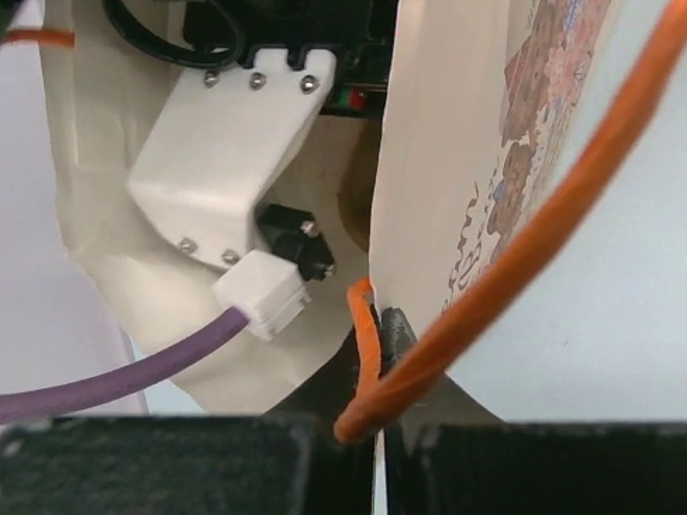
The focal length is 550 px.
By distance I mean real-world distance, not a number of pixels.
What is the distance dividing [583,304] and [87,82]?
308 mm

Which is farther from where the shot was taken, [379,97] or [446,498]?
[379,97]

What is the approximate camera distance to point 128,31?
18.1 cm

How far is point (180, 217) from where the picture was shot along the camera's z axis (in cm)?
17.9

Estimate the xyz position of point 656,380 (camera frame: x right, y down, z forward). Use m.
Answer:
(0.201, 0.079, 0.335)

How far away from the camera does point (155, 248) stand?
0.204 metres

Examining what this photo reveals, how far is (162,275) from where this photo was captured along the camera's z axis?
0.664 feet

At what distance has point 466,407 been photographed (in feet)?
0.267

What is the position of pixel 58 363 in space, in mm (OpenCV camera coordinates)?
(-282, 106, 568)

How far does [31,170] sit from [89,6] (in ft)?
1.535

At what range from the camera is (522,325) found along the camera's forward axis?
0.377 metres

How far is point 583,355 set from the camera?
14.07 inches

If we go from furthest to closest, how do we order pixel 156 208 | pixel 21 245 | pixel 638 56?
pixel 21 245 > pixel 638 56 > pixel 156 208

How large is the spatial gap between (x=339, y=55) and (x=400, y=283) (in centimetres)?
6.9

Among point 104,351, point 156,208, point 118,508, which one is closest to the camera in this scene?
point 118,508

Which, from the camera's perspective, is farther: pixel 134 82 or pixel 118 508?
pixel 134 82

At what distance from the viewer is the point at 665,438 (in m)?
0.032

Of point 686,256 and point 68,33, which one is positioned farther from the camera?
point 686,256

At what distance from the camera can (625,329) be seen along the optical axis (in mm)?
341

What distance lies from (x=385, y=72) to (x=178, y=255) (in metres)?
0.098

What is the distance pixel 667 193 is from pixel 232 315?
0.281 m

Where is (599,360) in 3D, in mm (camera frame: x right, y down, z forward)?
(170, 69, 352)

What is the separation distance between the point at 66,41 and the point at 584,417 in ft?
1.174
